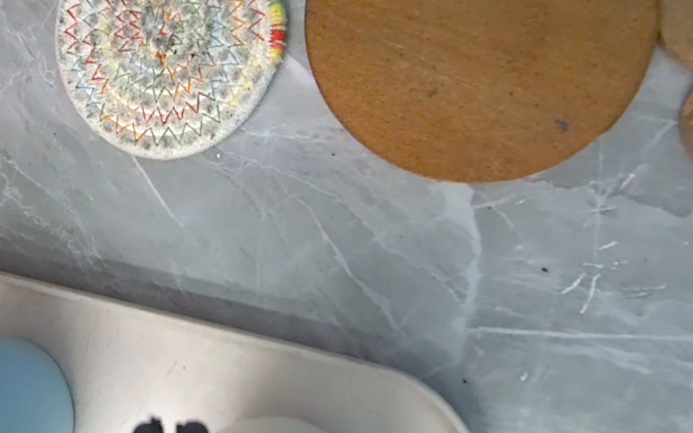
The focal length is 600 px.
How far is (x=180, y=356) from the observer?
246 millimetres

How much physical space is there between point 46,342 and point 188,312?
6.8cm

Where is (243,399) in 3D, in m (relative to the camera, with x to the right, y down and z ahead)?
(-0.042, 0.065, 0.244)

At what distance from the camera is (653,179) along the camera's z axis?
229 mm

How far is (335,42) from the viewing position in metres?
0.223

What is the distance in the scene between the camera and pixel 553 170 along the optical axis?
0.231m

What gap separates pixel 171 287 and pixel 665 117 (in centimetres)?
18.3

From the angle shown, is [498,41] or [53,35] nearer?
[498,41]

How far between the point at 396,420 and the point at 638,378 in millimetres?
76

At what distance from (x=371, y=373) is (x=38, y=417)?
0.125 metres

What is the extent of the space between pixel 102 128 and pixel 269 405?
0.403ft

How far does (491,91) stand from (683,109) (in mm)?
57

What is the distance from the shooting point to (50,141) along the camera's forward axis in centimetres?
24.9

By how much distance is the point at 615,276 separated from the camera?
232 mm

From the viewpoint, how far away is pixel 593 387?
0.235 m

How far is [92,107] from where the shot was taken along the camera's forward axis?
239mm

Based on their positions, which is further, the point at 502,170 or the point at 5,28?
the point at 5,28

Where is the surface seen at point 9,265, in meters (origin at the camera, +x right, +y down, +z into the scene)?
(-0.154, 0.023, 0.256)

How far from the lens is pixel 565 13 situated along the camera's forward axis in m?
0.216

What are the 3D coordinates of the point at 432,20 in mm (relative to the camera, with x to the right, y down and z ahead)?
(28, -65, 220)
